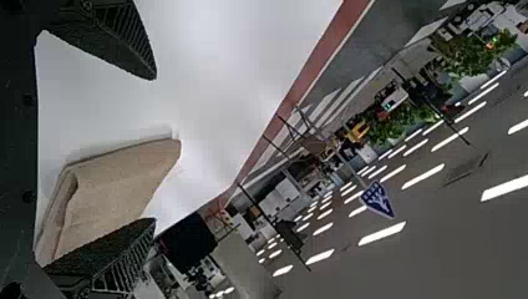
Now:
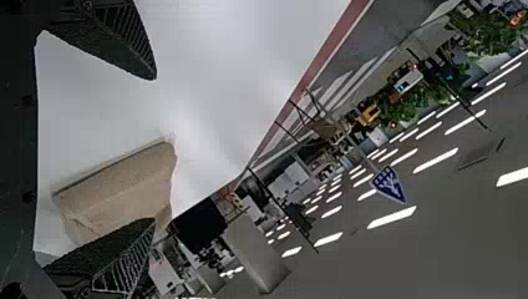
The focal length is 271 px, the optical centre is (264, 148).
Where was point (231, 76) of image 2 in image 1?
[220, 89]
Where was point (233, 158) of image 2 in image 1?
[224, 172]
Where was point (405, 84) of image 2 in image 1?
[391, 102]
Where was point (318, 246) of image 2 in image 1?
[310, 263]
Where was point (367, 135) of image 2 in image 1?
[357, 151]
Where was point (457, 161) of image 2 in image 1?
[443, 177]
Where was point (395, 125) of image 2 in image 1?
[383, 142]
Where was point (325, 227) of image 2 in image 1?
[316, 244]
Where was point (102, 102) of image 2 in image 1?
[103, 110]
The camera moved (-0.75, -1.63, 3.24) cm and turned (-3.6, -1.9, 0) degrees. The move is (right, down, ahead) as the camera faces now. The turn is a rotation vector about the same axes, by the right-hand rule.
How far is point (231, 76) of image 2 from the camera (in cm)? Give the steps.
In image 1: (220, 89)
Lens distortion: small
With the camera's turn undone = (220, 89) rotated by (3.6, 1.9, 0) degrees = (229, 71)
Parallax in y = 71 - 76 = -5 px, too small to triangulate
Depth by eye: about 40.8 cm
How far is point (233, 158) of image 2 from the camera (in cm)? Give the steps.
In image 1: (224, 172)
Lens distortion: small
With the camera's turn undone = (224, 172) rotated by (3.6, 1.9, 0) degrees = (233, 155)
Parallax in y = 155 - 158 = -3 px, too small to triangulate
Depth by eye: about 84.5 cm
